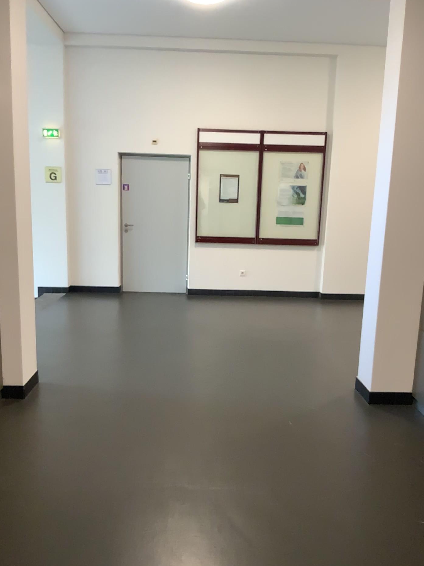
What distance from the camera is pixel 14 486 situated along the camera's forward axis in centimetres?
243

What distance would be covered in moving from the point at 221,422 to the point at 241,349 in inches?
60.2

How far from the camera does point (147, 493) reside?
2.41 metres

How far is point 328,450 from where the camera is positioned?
114 inches

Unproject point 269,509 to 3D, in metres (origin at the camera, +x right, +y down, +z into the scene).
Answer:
(0.27, 1.07, 2.33)

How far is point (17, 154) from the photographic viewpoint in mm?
3245

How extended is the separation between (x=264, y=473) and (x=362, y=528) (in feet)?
1.90

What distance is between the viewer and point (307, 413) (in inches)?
133

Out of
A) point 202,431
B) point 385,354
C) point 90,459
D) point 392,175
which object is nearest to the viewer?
point 90,459

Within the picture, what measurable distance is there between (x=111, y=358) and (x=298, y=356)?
1.71 meters

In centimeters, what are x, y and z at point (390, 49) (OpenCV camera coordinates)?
(119, -156, 328)

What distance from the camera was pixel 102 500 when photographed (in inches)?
92.4

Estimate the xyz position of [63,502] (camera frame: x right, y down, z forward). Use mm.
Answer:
(-704, 1039, 2319)

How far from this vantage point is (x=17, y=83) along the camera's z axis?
3.23m

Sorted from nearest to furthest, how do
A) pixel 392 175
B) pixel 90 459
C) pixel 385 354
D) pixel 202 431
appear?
pixel 90 459
pixel 202 431
pixel 392 175
pixel 385 354

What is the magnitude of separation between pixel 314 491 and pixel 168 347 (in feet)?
7.95

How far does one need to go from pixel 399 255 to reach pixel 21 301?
105 inches

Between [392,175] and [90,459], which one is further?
[392,175]

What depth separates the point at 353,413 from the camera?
3.41 m

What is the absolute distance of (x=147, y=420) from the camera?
319 centimetres

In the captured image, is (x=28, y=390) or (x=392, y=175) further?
(x=28, y=390)

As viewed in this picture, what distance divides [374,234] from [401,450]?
1436 mm
